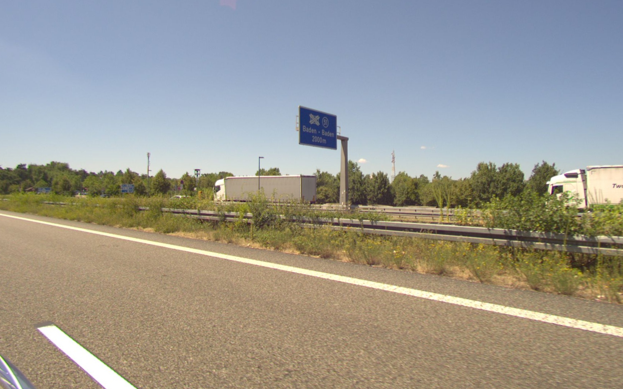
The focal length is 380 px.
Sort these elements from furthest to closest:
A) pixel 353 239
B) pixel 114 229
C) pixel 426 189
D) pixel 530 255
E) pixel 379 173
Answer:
pixel 379 173
pixel 426 189
pixel 114 229
pixel 353 239
pixel 530 255

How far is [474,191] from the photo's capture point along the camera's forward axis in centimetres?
4240

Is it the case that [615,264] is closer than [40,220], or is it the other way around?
[615,264]

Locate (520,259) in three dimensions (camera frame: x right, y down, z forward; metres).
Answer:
(3.38, 1.02, 6.15)

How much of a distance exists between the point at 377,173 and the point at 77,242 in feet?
144

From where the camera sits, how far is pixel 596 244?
604cm

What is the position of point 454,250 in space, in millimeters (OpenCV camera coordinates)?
(2812, 1072, 7462)

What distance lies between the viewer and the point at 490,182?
40.3 metres

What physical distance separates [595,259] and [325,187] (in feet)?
177

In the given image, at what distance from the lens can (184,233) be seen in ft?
42.5

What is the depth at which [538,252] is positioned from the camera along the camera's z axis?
6744 millimetres

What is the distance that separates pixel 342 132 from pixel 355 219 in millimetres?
24254

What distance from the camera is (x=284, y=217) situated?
10723mm

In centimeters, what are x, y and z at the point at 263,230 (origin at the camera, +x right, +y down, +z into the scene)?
(-145, 105, 1137)

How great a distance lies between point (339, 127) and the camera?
106 ft

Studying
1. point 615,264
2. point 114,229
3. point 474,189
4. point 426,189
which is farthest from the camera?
point 426,189

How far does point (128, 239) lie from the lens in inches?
455

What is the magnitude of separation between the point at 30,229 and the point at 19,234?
237cm

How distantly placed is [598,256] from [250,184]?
140 feet

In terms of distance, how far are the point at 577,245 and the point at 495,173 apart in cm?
3898

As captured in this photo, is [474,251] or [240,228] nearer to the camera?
[474,251]

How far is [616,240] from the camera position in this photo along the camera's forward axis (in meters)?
5.81

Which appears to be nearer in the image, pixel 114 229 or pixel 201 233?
pixel 201 233
